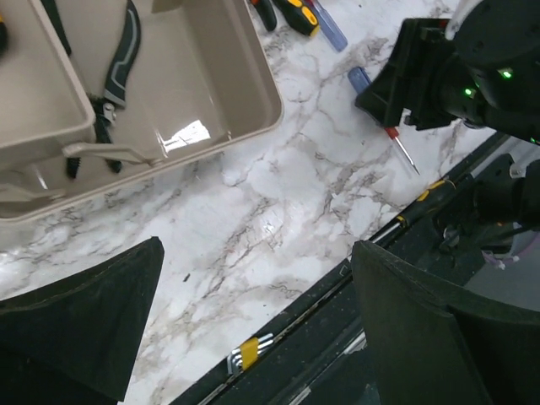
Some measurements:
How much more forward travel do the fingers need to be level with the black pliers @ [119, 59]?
217 mm
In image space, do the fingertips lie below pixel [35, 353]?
no
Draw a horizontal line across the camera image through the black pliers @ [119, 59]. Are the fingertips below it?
yes
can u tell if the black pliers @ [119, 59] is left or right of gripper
left
